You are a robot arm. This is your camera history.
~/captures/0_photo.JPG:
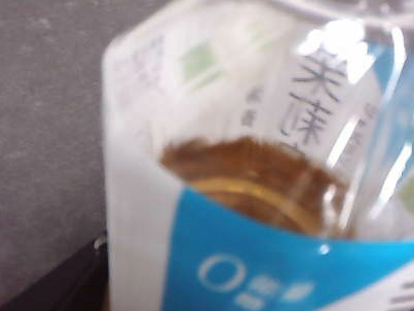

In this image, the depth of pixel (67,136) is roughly 30.4 cm.
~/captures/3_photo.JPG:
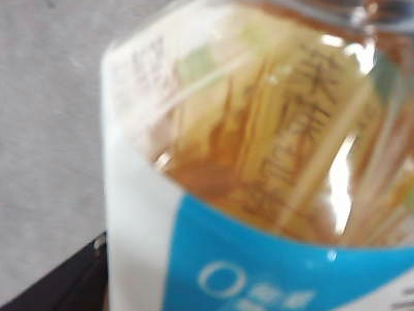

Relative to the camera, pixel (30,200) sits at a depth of 41.7 cm.
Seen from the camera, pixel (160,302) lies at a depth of 7.3 cm.
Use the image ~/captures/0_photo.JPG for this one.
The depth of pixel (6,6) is 38.2 cm.
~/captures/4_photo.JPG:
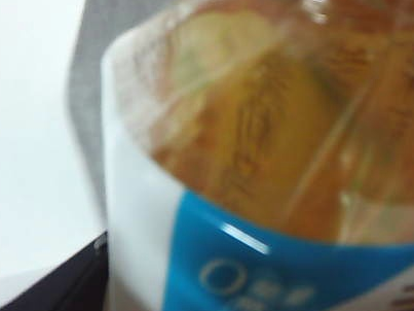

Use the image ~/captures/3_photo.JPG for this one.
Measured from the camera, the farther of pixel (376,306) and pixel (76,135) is pixel (76,135).
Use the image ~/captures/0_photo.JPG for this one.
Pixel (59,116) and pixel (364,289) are 27.8 cm apart.
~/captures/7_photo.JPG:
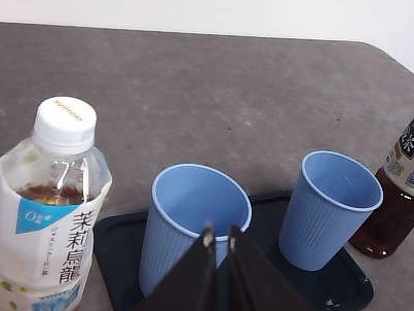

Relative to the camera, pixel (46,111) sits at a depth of 25.2 cm.
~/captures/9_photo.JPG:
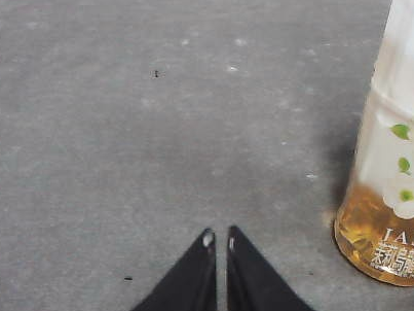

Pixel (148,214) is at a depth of 30.2 cm.
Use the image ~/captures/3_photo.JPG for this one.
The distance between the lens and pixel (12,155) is 42.8 cm.
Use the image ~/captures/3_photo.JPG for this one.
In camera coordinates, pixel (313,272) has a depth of 7.4 cm.
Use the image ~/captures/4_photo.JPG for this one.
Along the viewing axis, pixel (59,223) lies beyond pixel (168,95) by 51.8 cm.
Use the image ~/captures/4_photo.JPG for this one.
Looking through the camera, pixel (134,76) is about 32.0 cm away.
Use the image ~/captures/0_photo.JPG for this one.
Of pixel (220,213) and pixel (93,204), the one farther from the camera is pixel (93,204).
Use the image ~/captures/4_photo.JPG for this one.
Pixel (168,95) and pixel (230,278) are 23.4 cm apart.
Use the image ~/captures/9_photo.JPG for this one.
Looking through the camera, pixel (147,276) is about 26.3 cm away.
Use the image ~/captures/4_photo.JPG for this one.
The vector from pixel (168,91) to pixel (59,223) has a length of 58.7 cm.
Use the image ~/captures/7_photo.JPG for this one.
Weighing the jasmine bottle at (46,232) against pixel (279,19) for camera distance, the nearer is the jasmine bottle at (46,232).
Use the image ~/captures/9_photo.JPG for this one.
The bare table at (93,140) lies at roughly 36.7 cm from the camera.
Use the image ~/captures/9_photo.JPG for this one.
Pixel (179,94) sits 42.9 cm from the camera.
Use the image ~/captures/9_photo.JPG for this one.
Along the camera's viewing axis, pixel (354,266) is 26.9 cm out.
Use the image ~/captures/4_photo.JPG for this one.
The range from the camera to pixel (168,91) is 30.1 cm.
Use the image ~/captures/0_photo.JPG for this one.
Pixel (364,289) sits 6.7 cm from the camera.
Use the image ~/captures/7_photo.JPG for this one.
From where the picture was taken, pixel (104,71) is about 70.0 cm away.
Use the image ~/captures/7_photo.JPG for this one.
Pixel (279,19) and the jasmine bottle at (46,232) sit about 82.5 cm from each other.
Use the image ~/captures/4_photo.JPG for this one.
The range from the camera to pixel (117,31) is 60.0 cm.
